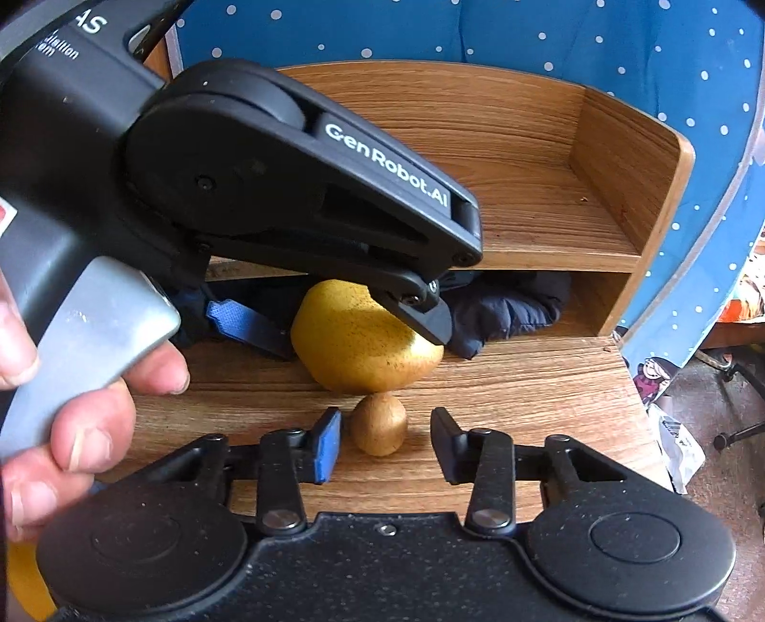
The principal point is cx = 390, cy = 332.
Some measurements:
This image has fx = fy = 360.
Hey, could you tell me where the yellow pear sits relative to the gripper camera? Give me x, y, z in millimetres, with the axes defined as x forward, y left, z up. (151, 10, -6)
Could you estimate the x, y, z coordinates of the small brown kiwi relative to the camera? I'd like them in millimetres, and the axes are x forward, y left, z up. (150, 3, -40)
